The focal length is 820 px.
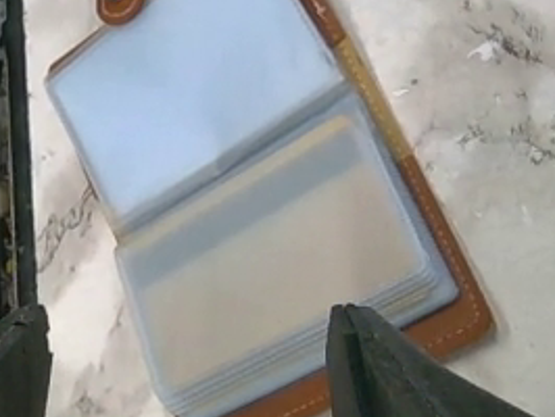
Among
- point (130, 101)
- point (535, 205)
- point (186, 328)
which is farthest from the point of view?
point (130, 101)

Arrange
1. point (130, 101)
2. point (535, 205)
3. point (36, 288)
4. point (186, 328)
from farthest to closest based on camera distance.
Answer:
point (36, 288) > point (130, 101) > point (186, 328) > point (535, 205)

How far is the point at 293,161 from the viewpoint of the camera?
24.8 centimetres

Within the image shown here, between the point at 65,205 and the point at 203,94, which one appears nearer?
the point at 203,94

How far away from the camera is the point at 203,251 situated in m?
0.255

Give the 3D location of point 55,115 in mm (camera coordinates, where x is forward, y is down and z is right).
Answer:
(316, -36, -87)

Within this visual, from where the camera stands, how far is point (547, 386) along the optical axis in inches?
8.59

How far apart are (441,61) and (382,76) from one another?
1.8 cm

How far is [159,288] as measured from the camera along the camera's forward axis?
25.9 cm

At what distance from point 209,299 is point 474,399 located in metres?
0.156

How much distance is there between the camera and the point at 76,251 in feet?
0.976

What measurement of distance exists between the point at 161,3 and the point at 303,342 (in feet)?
0.390

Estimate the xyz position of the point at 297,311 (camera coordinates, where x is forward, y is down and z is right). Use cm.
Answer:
(23.6, 3.0, 0.5)

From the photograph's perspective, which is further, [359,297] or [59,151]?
[59,151]

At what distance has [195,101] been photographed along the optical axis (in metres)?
0.266

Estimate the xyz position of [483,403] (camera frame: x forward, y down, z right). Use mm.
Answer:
(99, 23, 24)

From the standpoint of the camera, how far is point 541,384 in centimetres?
21.9

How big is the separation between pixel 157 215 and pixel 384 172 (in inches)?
3.17

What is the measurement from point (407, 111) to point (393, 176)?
0.081 ft

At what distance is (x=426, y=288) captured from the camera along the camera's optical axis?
0.223m

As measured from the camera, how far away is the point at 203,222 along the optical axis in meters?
0.257

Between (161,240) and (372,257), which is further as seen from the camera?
(161,240)

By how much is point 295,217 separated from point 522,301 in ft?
0.221
